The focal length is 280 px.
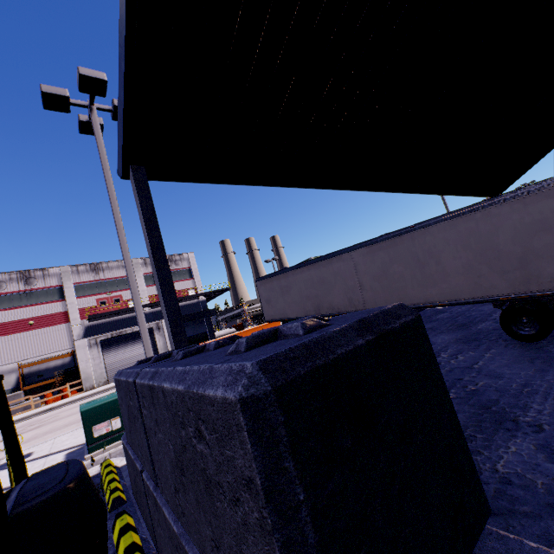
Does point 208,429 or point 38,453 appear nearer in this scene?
point 208,429

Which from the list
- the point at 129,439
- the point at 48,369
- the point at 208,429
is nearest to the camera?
the point at 208,429

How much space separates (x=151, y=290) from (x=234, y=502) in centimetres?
4216

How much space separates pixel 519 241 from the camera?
7.25m

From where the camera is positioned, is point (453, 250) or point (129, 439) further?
point (453, 250)

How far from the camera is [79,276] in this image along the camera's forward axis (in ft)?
114

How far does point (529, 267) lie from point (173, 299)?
8.73m

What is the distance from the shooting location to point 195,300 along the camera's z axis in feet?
139

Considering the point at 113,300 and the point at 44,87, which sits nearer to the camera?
the point at 44,87

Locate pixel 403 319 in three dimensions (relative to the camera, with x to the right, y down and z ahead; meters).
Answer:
(0.55, 0.18, 1.20)

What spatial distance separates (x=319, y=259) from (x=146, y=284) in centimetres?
3330

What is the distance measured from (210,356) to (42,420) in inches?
892

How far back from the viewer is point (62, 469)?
2.62 meters

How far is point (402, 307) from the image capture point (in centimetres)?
129

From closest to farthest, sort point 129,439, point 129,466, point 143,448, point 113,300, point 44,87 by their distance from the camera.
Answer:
1. point 143,448
2. point 129,439
3. point 129,466
4. point 44,87
5. point 113,300

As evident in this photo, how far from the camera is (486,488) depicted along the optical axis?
3.38 metres

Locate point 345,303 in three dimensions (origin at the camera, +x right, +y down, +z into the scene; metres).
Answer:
(3.01, 1.16, 12.12)

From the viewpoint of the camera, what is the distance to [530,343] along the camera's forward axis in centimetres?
749

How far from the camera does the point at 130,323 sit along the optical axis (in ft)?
120

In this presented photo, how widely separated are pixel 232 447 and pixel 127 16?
531 centimetres

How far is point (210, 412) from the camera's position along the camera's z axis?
0.95m

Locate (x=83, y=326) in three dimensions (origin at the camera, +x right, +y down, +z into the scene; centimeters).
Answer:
(-2353, 605, 3369)

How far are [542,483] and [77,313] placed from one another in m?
40.8
